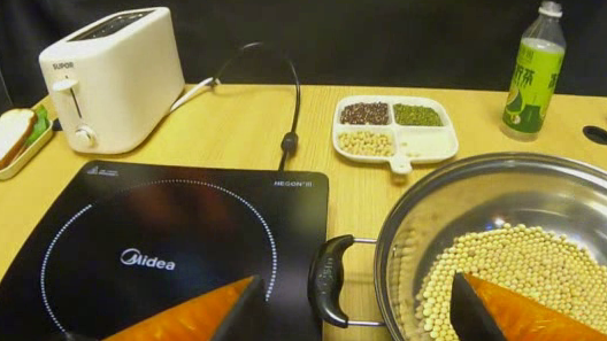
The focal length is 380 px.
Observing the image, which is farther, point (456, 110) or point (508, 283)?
point (456, 110)

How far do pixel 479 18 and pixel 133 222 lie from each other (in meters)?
0.650

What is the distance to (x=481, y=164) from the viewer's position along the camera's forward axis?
0.949 ft

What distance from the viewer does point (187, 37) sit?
62.2 centimetres

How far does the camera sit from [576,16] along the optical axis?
51.4cm

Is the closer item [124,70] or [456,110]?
[124,70]

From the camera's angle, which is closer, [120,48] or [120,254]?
[120,254]

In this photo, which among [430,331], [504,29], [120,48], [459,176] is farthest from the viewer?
[504,29]

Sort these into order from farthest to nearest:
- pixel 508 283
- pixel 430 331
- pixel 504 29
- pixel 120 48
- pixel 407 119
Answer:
pixel 504 29 > pixel 407 119 > pixel 120 48 > pixel 508 283 > pixel 430 331

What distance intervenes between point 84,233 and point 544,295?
38.2 cm

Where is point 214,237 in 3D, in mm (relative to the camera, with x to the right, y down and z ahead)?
(-71, 60, 281)

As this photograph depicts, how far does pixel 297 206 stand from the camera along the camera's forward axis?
31.0 centimetres

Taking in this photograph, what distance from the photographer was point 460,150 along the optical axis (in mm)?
425

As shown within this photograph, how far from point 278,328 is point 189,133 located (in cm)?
35.9

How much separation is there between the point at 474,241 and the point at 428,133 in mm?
202

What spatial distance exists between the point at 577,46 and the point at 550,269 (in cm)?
60.1

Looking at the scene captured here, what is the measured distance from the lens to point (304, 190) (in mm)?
326

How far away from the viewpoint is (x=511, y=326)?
0.099m

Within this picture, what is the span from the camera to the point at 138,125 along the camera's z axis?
17.91 inches

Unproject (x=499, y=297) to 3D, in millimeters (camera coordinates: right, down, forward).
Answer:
(72, 59, 119)

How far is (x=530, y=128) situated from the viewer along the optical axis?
1.346 ft

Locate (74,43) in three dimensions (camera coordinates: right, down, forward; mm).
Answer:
(-307, -169, 381)

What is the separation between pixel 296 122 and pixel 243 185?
198 millimetres
